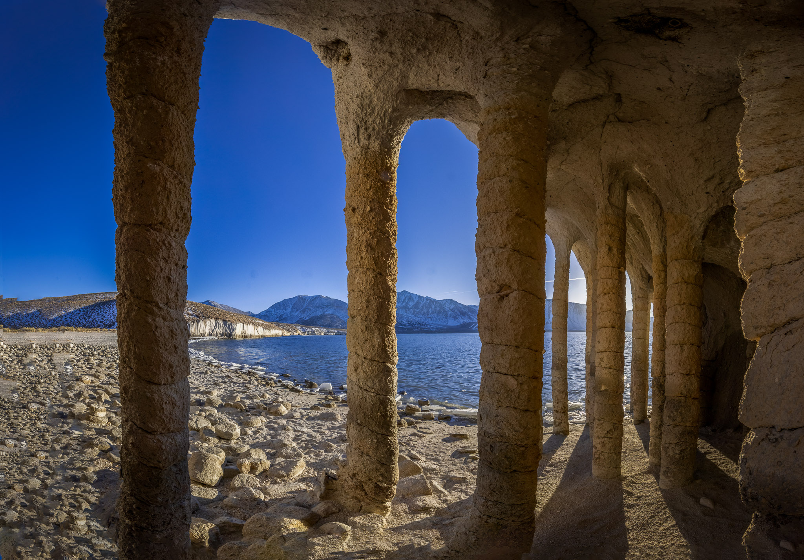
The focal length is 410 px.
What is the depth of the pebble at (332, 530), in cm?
467.6
